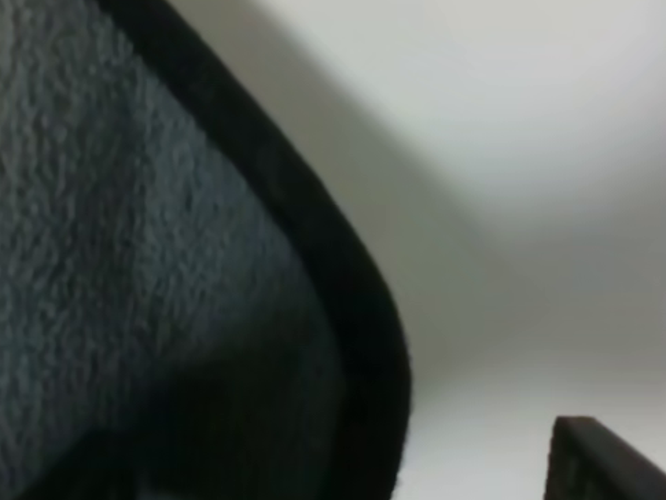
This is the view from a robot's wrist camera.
**Question:** depth check: the spot at (213,150) beyond the spot at (506,83)?
**Answer:** no

**Question:** At what distance from the camera does the spot at (571,301) appear, in inches?
**Answer:** 6.5

**Question:** What's the distance to the spot at (576,294) from the camera position, in inches?
**Answer:** 6.4

**Question:** Guess how far the spot at (201,224) is from the lens. In inches, please.
**Answer:** 5.1

**Question:** For this photo, is the spot at (536,267) or the spot at (228,323) closer to the camera?
**Answer:** spot at (228,323)

